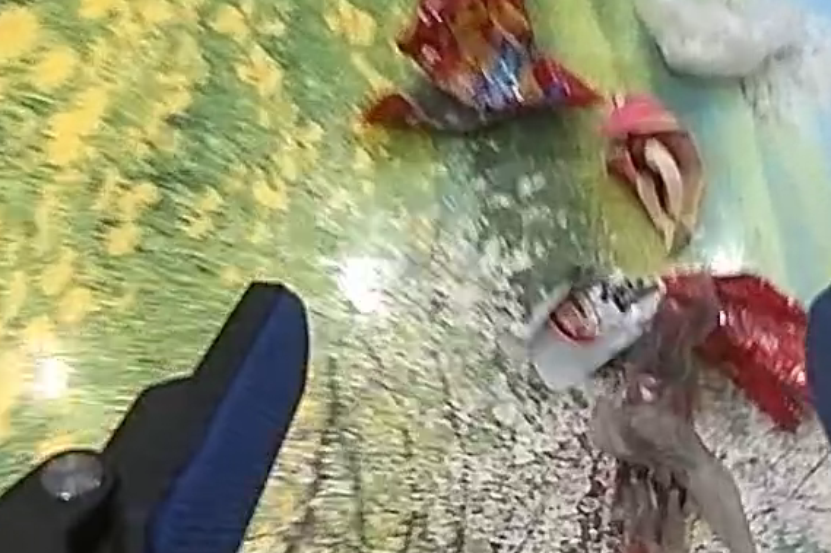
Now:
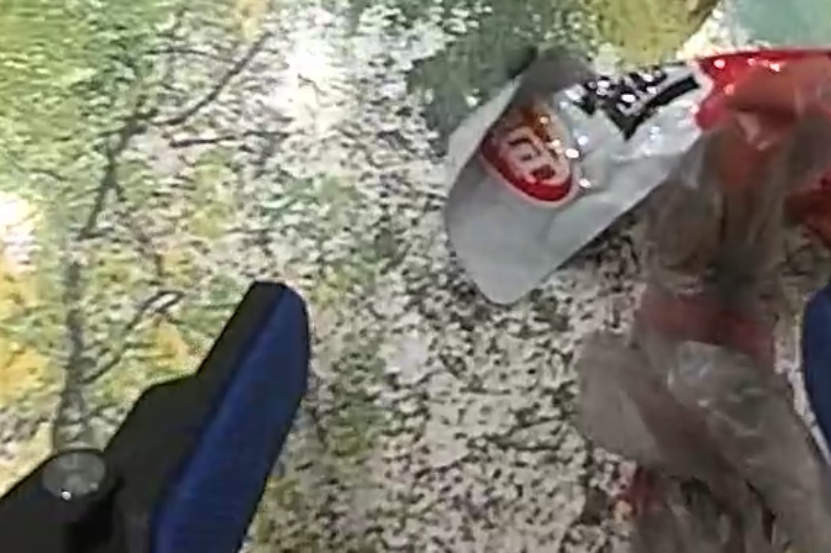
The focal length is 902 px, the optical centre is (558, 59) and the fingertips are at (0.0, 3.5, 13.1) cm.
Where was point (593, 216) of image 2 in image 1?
[604, 352]
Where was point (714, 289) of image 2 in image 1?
[663, 385]
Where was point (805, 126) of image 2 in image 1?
[700, 305]
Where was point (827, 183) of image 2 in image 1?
[727, 341]
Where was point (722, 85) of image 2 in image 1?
[671, 287]
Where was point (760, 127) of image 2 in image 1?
[678, 304]
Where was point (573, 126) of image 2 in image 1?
[596, 306]
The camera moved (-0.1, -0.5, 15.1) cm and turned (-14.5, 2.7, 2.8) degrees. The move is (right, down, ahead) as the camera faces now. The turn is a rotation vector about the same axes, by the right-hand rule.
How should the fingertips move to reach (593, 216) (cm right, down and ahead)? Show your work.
Match in image 1: (604, 352)
Lens distortion: too large to triangulate
Depth: about 14.7 cm
Right of the camera = (x - centre x) * depth / focal length = (593 - 558) * 14.7 / 902 = 0.6 cm
Down from the camera = (y - centre y) * depth / focal length = (216 - 59) * 14.7 / 902 = 2.6 cm
Offset = (right, down, depth) - fingertips = (0.6, 2.6, 14.7) - (0.0, 3.5, 13.1) = (0.6, -0.9, 1.6) cm
Between the fingers? no
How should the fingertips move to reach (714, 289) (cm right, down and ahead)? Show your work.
Match in image 1: (663, 385)
Lens distortion: too large to triangulate
Depth: about 12.9 cm
Right of the camera = (x - centre x) * depth / focal length = (714 - 558) * 12.9 / 902 = 2.2 cm
Down from the camera = (y - centre y) * depth / focal length = (289 - 59) * 12.9 / 902 = 3.3 cm
Offset = (right, down, depth) - fingertips = (2.2, 3.3, 12.9) - (0.0, 3.5, 13.1) = (2.2, -0.2, -0.2) cm
Between the fingers? maybe
